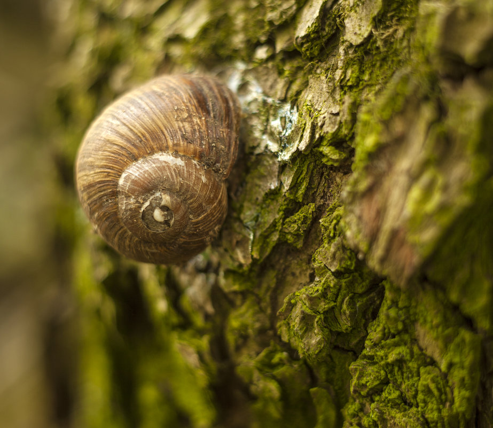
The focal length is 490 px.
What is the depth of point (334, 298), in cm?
8.9
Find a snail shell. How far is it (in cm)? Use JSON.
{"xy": [160, 168], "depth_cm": 8.9}
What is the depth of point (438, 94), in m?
0.072
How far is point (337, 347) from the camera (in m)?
0.091
